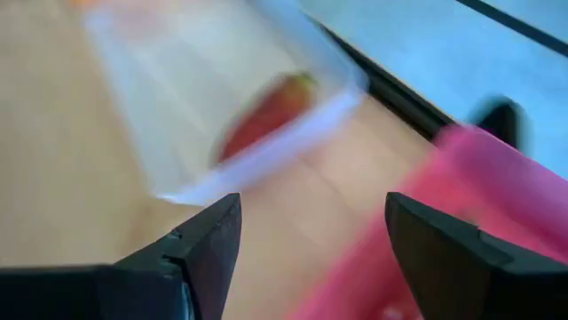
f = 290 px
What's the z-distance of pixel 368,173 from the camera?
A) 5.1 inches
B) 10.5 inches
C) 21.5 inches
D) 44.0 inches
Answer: B
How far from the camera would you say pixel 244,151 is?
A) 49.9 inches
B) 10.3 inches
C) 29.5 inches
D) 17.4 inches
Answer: B
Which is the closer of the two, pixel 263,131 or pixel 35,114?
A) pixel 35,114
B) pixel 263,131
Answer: B
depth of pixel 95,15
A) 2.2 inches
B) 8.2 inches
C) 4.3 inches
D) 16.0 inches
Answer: D
